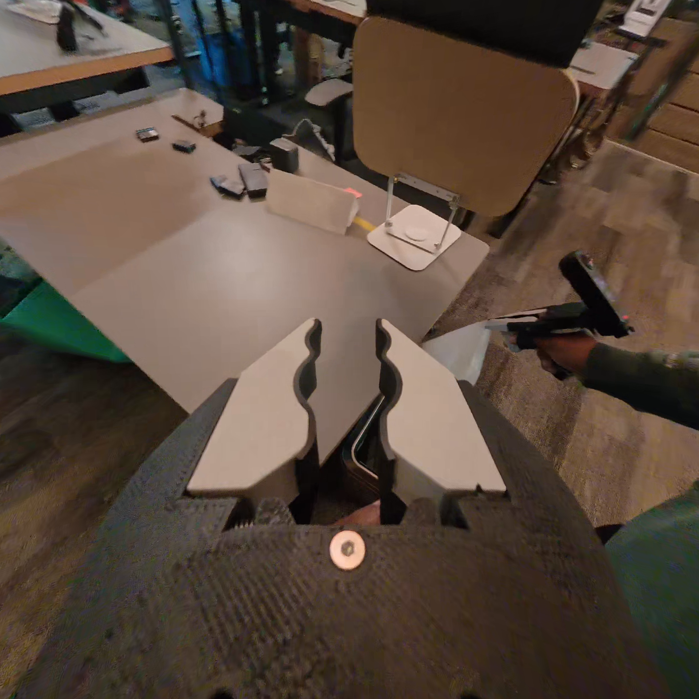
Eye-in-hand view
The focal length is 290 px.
**What distance separates the surface at [262, 62] from the camera, in inches? Leave out the unit.**
97.2

**Which lies at the greater depth: the surface at [72, 635] or the surface at [554, 320]?**
surface at [554, 320]

**From the surface at [644, 91], how far is the surface at [262, 62], in inches? Leave out the unit.**
132.2

**Please determine whether the surface at [644, 91] is closer to the camera than the surface at [326, 431].**
No.

**For this image, is the surface at [110, 445] less than 24 inches away from the camera?**
No.

**How far into the scene is the surface at [428, 216], counting from the camera, in inches? Leave out the unit.**
31.2

**how far is the surface at [72, 635] from the surface at [110, 445] in real life
[inches] Leave out the unit.**
52.6

